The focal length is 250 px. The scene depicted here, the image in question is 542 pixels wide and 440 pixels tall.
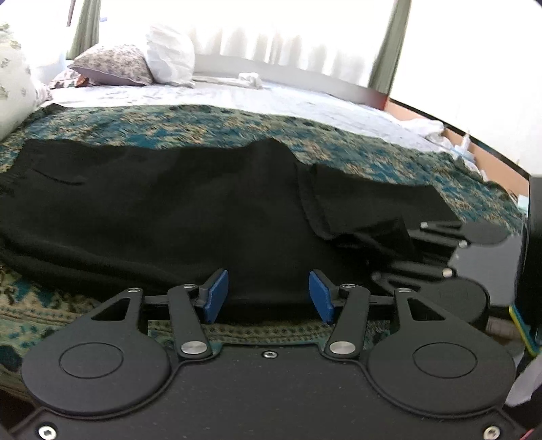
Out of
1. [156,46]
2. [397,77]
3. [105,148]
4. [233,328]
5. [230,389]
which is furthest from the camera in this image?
[397,77]

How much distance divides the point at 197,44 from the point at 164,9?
37.6 cm

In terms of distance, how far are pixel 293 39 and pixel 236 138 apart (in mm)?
1485

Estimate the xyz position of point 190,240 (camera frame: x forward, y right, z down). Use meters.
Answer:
(0.194, -0.063, 0.022)

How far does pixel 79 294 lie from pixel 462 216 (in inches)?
22.68

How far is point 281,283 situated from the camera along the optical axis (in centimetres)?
17.9

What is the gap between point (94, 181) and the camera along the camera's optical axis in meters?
0.207

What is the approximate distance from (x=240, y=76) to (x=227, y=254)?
4.239ft

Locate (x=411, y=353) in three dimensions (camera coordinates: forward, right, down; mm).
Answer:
(51, 37, 37)

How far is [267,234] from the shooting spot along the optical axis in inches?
8.67

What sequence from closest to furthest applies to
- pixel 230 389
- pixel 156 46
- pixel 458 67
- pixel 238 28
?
1. pixel 230 389
2. pixel 156 46
3. pixel 458 67
4. pixel 238 28

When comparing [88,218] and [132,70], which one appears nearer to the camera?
[88,218]

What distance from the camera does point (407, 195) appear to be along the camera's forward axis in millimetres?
352

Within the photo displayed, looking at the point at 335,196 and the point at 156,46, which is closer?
the point at 335,196

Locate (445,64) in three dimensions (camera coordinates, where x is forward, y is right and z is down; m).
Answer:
(1.053, 1.056, -0.890)

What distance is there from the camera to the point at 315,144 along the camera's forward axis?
517mm

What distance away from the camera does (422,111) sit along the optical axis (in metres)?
1.322

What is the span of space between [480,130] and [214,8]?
68.50 inches

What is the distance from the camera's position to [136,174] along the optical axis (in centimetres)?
23.1

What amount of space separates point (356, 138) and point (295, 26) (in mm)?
1291

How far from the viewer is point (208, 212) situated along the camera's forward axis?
0.722ft

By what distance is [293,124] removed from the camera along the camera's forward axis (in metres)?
0.626
